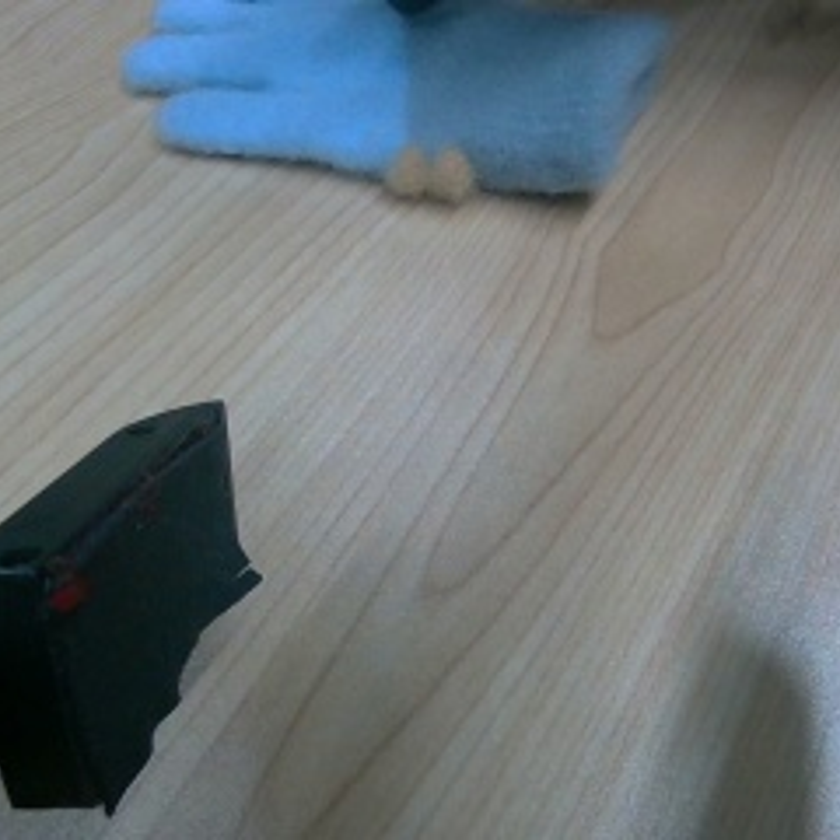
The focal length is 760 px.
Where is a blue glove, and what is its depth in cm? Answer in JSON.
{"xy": [491, 85], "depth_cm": 16.4}
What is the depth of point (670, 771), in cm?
10.1
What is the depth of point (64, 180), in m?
0.169
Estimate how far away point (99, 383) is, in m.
0.137
